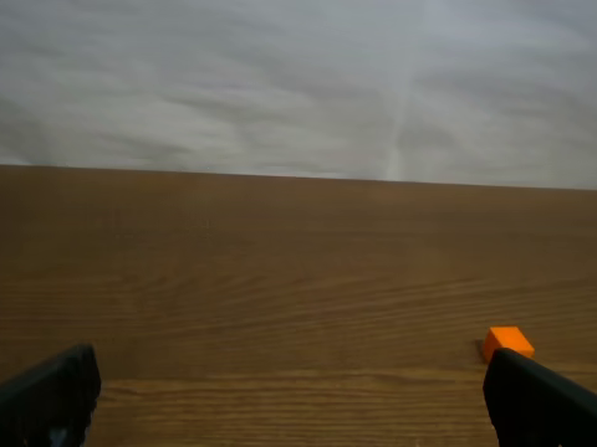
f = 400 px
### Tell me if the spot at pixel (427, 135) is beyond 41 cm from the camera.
Yep

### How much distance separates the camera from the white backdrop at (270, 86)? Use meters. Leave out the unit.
0.582

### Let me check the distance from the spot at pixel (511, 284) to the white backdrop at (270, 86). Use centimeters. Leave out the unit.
40.7

